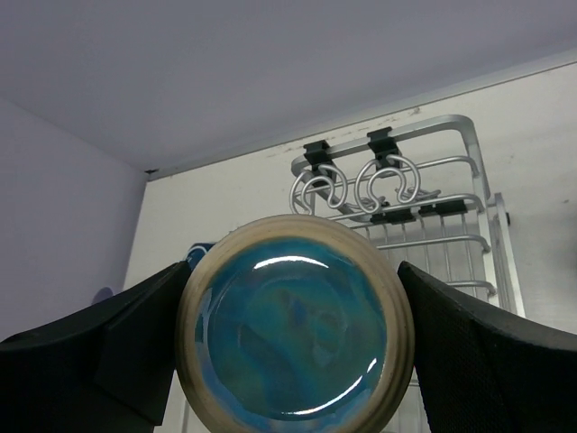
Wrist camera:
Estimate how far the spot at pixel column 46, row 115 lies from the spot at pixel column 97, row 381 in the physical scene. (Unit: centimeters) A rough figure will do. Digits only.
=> 83
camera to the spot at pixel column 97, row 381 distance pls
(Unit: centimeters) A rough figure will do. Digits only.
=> 8
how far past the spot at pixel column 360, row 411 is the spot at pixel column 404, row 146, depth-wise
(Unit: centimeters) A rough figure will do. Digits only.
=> 43
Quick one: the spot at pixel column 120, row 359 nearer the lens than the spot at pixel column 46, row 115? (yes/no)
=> yes
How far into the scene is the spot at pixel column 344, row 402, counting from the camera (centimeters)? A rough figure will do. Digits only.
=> 11
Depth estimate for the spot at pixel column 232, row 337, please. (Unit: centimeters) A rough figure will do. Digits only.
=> 12
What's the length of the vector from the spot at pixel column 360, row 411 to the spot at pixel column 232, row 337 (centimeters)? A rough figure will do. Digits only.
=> 5
